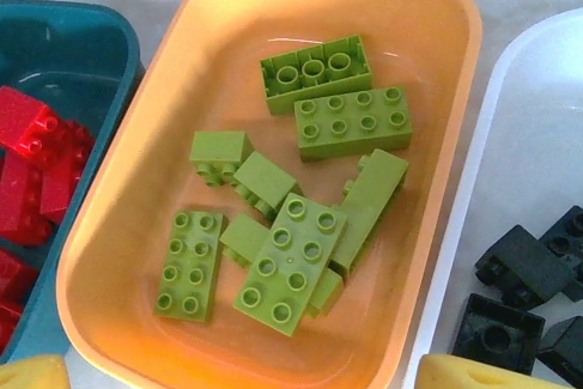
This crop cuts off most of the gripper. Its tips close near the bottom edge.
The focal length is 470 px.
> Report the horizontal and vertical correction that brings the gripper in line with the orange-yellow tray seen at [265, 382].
About 0.5 in to the right and 4.7 in down.
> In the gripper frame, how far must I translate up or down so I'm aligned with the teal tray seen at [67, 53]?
Looks like 0.8 in up.
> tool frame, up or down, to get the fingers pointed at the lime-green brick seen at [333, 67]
For pointing at the lime-green brick seen at [333, 67], the required vertical shift in the tool frame is up.
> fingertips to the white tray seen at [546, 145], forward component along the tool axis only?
About 6.8 in along the axis.
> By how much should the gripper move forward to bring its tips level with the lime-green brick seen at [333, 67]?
Looks like 8.6 in.
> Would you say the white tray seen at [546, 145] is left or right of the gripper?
right
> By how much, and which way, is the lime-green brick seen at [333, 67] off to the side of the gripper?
For the lime-green brick seen at [333, 67]: 2.2 in to the right.
